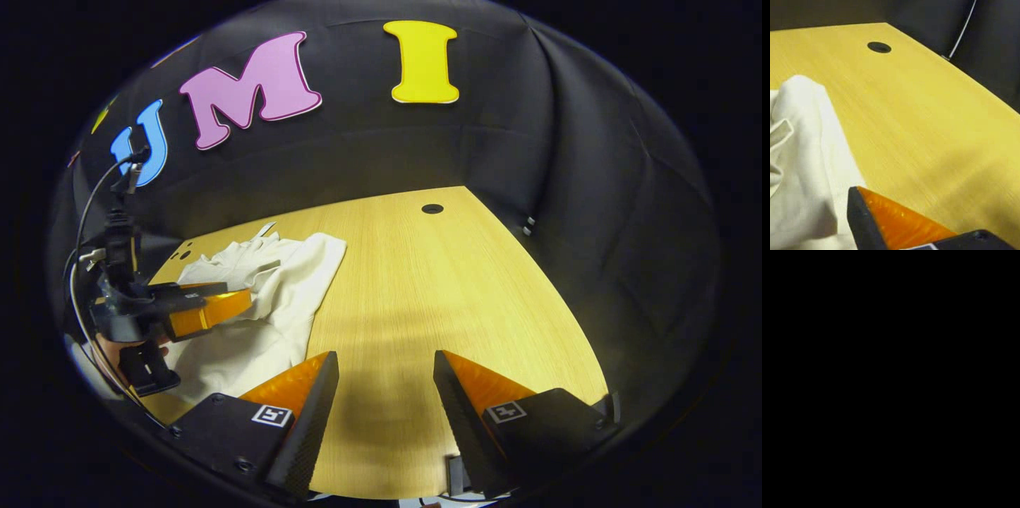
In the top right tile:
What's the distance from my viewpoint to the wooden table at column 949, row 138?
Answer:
I'd say 0.374 m.
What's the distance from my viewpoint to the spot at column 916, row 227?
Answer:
I'd say 0.111 m.
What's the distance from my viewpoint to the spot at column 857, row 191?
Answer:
I'd say 0.148 m.
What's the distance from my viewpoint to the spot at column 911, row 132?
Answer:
I'd say 0.359 m.
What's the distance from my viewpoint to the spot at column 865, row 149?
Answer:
I'd say 0.309 m.
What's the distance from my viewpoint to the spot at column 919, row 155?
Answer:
I'd say 0.331 m.
